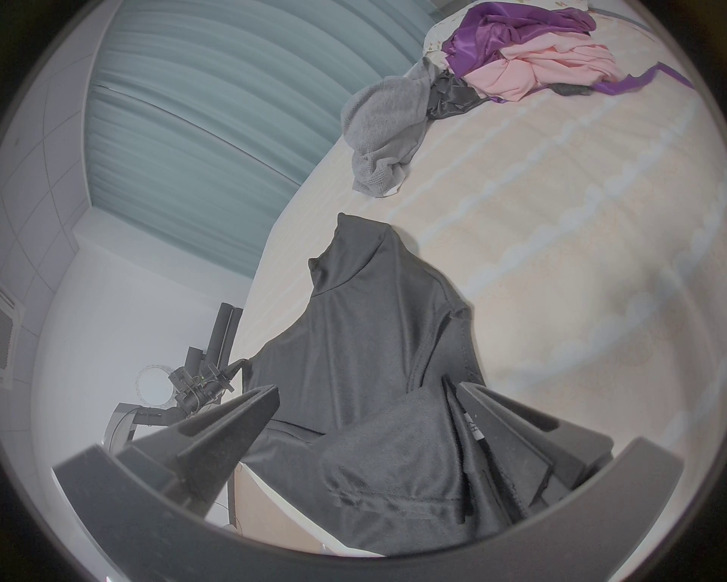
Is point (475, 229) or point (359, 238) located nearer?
point (475, 229)

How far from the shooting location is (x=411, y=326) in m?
0.162

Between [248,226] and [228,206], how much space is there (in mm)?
286

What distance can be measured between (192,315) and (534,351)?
2.790 metres

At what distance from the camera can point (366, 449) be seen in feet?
0.490

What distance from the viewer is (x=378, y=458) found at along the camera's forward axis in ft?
0.453

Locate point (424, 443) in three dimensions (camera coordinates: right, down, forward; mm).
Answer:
(46, 114, 120)

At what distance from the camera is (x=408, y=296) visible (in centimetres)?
17.2

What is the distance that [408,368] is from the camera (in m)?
0.154

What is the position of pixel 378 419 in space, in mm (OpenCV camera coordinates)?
(14, 115, 156)

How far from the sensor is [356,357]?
0.204 meters

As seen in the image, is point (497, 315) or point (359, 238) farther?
point (359, 238)

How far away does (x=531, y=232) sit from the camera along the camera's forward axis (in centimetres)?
11.6

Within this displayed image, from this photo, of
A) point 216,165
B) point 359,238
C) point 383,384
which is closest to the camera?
point 383,384

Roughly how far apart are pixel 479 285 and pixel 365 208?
24.4 centimetres

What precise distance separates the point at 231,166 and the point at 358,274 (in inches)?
68.87

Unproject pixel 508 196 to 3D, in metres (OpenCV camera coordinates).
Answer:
(0.128, -0.083, 0.138)

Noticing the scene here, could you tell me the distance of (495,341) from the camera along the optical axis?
0.116m

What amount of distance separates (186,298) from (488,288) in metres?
2.814

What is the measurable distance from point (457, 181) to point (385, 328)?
180mm

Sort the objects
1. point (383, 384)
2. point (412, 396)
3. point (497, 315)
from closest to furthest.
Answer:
point (497, 315) < point (412, 396) < point (383, 384)

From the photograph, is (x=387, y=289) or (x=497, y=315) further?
(x=387, y=289)

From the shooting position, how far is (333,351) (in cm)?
23.2
